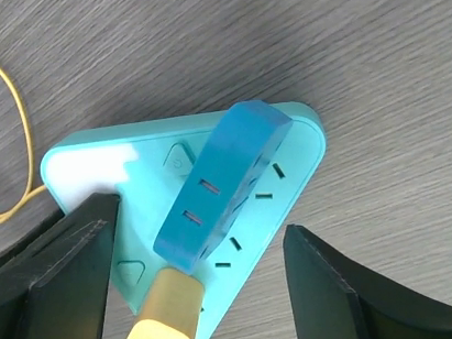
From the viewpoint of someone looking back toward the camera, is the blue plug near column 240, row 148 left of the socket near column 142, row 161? yes
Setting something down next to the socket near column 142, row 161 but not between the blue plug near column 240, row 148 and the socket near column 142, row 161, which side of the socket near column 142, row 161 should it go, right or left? left
